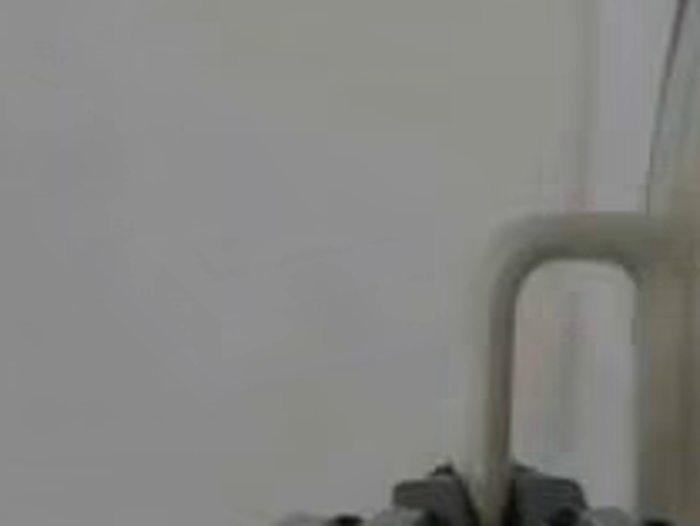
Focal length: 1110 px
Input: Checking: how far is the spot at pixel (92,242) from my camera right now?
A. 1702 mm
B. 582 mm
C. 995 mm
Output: B
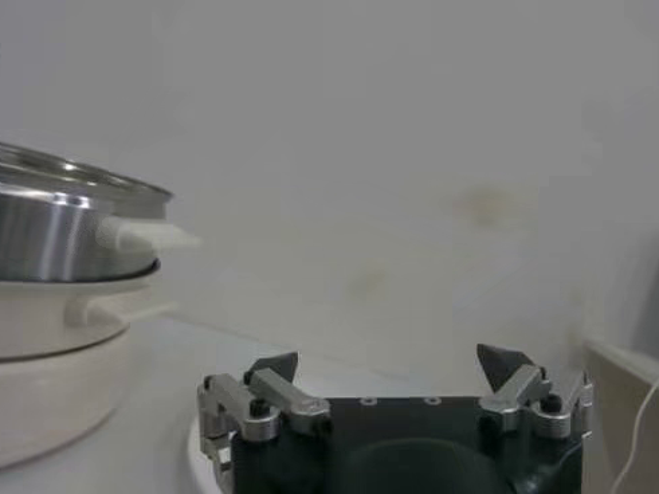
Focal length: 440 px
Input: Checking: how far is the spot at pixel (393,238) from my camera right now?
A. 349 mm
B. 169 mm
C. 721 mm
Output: C
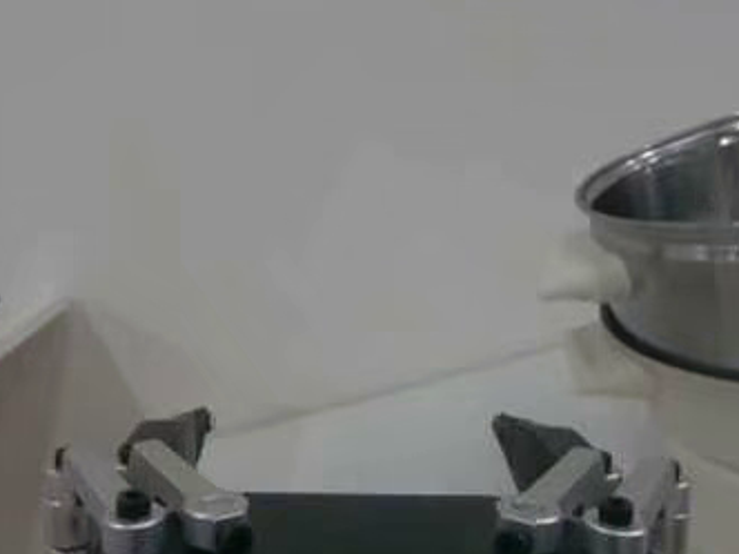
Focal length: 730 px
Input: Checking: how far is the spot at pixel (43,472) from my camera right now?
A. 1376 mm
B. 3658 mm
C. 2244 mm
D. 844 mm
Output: D
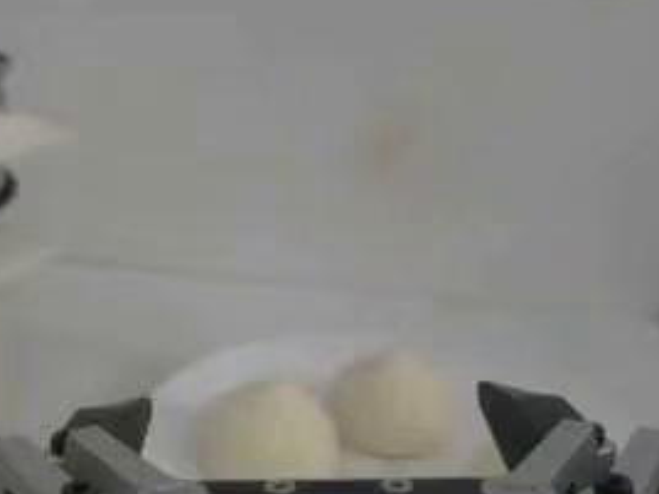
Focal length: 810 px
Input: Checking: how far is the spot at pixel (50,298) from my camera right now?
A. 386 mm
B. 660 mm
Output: B
